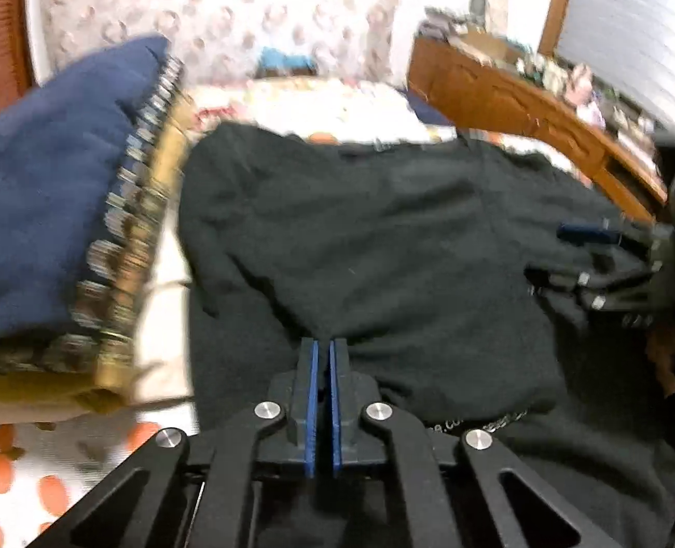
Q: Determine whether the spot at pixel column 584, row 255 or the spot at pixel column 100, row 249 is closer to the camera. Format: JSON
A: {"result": "spot at pixel column 100, row 249"}
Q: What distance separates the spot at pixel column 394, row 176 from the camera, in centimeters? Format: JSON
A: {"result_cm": 23.5}
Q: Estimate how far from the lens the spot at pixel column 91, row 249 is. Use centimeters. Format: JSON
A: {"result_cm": 8.0}
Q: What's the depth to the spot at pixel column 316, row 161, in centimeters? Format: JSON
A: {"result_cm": 21.8}
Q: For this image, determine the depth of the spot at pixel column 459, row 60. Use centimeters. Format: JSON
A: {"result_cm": 147.1}
